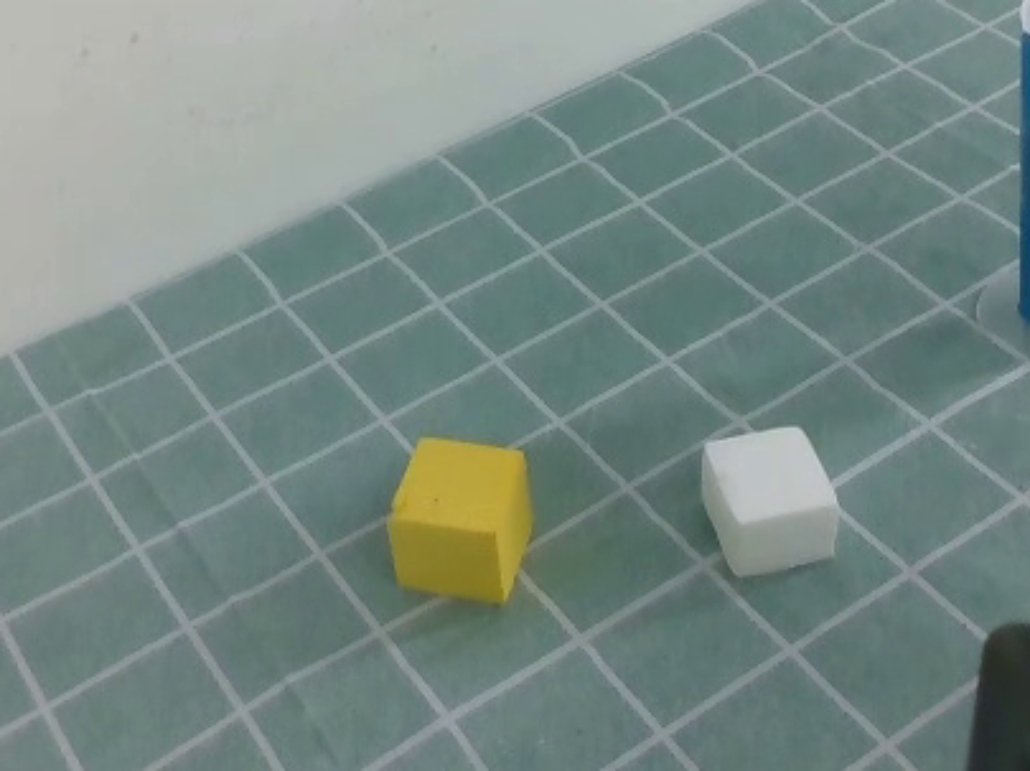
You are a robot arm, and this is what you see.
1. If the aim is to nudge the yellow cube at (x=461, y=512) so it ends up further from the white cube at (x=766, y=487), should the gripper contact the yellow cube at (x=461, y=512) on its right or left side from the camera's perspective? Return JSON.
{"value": "right"}
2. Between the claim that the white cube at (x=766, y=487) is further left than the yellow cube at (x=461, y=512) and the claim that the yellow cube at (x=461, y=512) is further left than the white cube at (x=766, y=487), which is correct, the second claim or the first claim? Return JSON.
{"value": "the second claim"}
